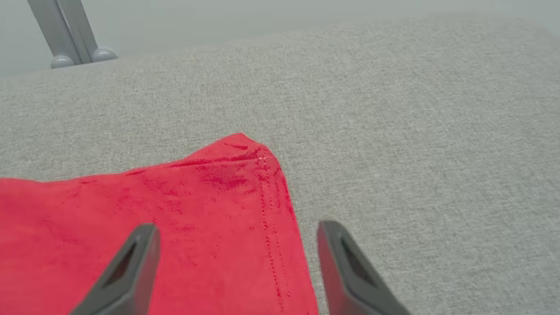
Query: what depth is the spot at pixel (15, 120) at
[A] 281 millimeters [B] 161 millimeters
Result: A
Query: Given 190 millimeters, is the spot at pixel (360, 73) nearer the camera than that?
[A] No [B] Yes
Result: A
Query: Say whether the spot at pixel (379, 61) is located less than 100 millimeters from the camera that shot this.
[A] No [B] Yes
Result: A
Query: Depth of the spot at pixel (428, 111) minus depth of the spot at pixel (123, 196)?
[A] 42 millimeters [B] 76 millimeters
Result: B
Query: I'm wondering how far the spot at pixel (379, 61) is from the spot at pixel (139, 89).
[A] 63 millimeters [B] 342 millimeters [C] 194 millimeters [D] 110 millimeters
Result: C
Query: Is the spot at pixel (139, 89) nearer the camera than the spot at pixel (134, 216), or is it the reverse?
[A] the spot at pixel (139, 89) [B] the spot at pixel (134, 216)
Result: B
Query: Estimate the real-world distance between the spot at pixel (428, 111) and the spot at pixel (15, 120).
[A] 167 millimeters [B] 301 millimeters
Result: B
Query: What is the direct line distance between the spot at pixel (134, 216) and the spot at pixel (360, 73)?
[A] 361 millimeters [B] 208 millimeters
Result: B
